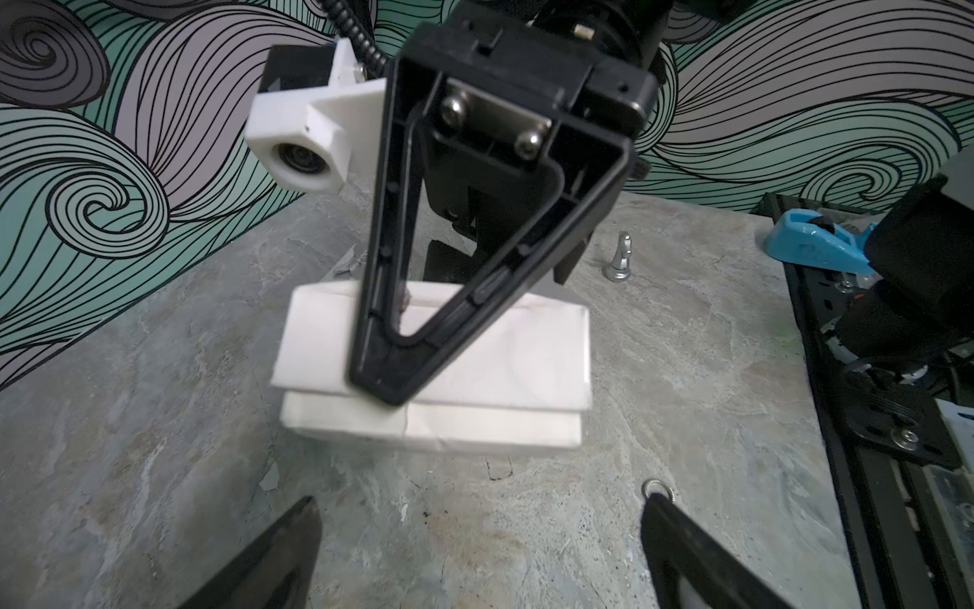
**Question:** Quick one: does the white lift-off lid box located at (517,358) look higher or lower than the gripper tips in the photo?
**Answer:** Higher.

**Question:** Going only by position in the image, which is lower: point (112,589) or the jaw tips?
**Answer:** Point (112,589).

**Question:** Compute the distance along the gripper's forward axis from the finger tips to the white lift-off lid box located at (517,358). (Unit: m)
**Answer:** 0.008 m.

